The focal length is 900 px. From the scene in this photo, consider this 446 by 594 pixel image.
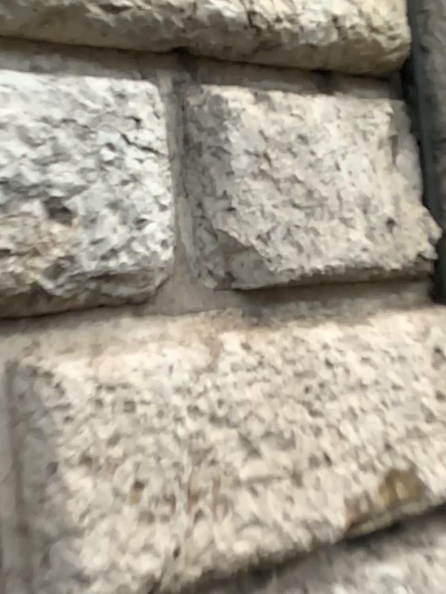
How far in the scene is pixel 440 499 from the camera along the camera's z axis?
5.69 feet

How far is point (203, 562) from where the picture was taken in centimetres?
136

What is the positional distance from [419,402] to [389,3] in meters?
0.79

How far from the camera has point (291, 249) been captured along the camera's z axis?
1.57 meters

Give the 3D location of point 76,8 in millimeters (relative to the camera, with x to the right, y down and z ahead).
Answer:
(-222, -438, 1343)

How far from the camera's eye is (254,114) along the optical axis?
152cm

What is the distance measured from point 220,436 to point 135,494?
17cm

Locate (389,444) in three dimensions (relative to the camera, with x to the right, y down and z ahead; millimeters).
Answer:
(298, 264, 1638)

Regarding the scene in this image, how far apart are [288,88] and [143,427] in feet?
2.44

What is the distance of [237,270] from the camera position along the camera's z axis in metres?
1.52

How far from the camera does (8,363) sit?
1235 millimetres

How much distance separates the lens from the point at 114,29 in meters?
1.40

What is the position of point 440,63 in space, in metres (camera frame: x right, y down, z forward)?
(0.45, -0.48, 1.89)

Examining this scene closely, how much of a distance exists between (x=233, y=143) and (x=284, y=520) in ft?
2.02

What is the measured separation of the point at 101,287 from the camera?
1.34 m

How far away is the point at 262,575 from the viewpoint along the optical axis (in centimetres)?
150
